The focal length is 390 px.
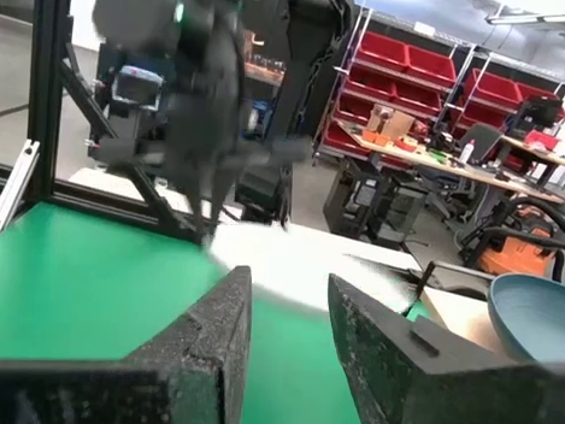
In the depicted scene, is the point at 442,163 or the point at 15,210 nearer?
the point at 15,210

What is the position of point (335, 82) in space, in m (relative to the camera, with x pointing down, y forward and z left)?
(-1.126, 3.451, -0.451)

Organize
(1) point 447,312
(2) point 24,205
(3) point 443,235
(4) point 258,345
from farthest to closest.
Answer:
(3) point 443,235, (2) point 24,205, (4) point 258,345, (1) point 447,312

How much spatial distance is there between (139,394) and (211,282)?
52.7cm

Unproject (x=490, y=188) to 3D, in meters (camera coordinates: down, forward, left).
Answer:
(-0.191, 3.334, -1.681)

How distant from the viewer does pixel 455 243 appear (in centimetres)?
330.3

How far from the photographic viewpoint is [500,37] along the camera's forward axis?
4435 millimetres

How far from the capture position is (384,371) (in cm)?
7.2

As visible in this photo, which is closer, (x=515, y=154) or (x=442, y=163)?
(x=442, y=163)

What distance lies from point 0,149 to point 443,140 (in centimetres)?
321.6

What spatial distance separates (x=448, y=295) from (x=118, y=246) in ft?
1.414

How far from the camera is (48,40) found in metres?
0.484

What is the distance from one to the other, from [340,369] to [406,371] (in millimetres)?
458

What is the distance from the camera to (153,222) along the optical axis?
61.5 centimetres

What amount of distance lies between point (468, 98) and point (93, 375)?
420.3 centimetres

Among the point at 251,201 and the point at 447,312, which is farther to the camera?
the point at 251,201

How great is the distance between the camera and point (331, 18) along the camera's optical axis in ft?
1.738

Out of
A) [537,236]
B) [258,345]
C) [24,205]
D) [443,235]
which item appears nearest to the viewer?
[258,345]

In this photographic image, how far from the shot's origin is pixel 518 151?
369.1 centimetres

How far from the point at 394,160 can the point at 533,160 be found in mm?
1553

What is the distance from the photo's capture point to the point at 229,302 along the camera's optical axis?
0.080m

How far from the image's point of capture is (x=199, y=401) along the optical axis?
4.9 centimetres

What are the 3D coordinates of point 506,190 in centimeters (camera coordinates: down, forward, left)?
(-16.6, 323.9, -175.2)
